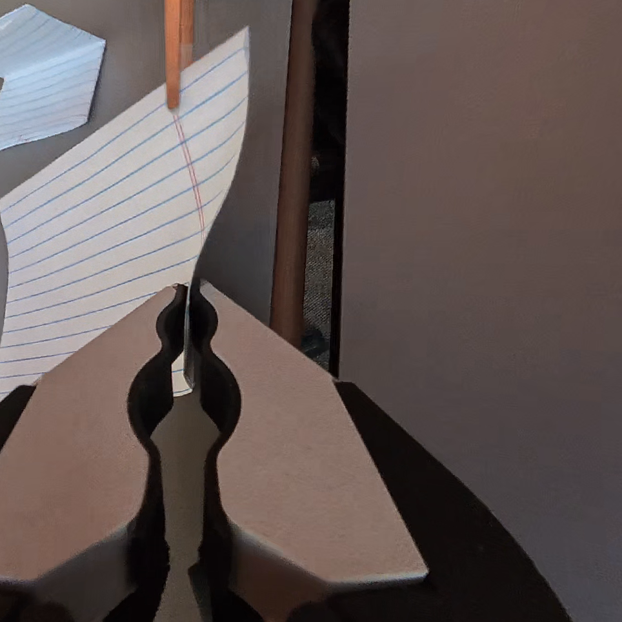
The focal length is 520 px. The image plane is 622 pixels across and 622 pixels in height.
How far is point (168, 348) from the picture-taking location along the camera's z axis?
0.12 meters

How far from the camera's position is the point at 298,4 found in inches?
7.80

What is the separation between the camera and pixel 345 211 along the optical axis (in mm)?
162

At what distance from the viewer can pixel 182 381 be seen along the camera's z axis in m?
0.15

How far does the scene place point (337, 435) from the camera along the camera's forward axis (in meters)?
0.09

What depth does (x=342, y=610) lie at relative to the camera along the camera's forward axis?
0.205ft

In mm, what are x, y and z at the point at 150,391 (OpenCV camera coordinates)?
(-32, 16, 95)

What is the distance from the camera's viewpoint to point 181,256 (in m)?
0.16

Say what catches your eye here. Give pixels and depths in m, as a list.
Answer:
- lined paper sheet (117, 224): 0.179 m

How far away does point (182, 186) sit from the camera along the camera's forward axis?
0.554ft
